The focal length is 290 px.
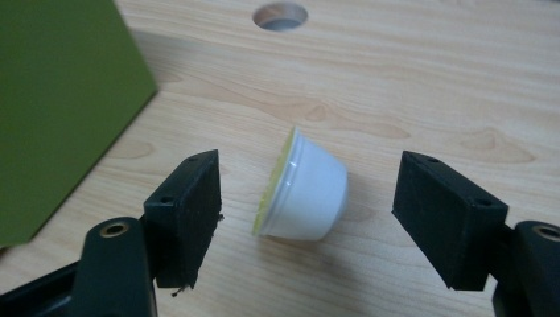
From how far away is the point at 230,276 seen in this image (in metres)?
0.13

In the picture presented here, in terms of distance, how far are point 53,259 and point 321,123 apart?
162mm

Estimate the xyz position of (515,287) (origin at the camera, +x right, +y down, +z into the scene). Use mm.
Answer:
(51, 28, 62)

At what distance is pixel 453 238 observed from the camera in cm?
7.1

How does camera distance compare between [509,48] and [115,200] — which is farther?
[509,48]

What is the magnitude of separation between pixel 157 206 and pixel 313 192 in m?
0.06

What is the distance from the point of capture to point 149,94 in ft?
0.65

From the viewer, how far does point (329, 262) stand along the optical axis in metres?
0.13

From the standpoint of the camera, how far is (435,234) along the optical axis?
0.258 feet

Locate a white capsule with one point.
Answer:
(304,189)

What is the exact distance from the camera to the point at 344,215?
5.74 inches

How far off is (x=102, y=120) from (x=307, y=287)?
147 mm

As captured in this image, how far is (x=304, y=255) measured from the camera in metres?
0.14

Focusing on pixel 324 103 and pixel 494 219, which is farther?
pixel 324 103

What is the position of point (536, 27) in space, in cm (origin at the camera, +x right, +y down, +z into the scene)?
(20.6, -10.5, 22.9)

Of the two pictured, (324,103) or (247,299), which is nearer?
(247,299)

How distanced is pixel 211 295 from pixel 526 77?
24.2 cm

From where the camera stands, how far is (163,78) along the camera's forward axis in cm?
21.7
